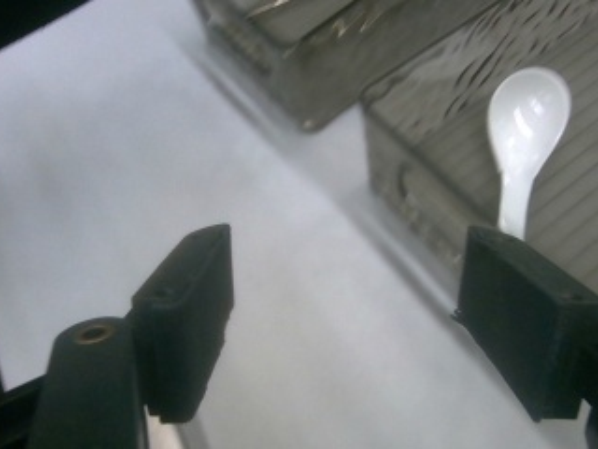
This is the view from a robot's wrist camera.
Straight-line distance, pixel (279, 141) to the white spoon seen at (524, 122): 15.3 cm.
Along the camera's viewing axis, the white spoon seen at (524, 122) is 23.0 cm out.
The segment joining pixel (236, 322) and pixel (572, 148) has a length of 22.3 cm.
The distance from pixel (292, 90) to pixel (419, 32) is 10.0 cm.
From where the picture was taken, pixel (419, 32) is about 27.0 cm away.
